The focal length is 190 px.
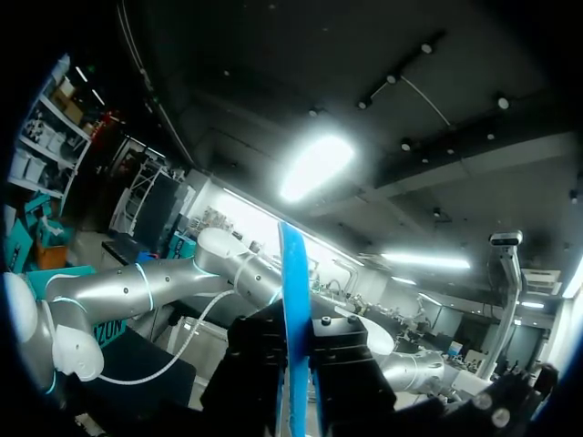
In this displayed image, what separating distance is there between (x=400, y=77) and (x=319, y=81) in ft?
2.418

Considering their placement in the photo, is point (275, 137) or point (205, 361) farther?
point (275, 137)

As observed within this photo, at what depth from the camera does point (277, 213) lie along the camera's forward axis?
180.46 inches

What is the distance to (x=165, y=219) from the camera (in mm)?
1630

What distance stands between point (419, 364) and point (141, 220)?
7.550ft

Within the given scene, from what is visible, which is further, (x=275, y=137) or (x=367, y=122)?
(x=275, y=137)

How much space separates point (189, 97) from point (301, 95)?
1739mm

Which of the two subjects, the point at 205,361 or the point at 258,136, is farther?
the point at 258,136

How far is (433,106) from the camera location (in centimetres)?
107.5

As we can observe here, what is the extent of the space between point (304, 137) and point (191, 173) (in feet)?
11.478

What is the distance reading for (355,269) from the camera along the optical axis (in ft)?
16.116

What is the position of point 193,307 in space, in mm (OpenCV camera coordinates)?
(-721, 571, 1109)

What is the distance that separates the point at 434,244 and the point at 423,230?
0.529 meters

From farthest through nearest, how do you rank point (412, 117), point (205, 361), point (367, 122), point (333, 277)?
point (333, 277)
point (367, 122)
point (412, 117)
point (205, 361)

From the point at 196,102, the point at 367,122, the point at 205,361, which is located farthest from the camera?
the point at 196,102

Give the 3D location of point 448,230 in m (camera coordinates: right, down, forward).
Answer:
(2.442, 0.092, 2.412)

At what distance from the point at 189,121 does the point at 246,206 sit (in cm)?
242.8

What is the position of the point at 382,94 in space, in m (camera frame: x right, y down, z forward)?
(0.726, -1.124, 1.254)

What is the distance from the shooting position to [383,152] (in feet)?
6.079

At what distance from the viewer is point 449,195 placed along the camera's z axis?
1.846m

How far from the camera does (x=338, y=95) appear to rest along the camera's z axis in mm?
1469

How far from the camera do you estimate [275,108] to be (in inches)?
74.59

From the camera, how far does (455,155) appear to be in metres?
1.148
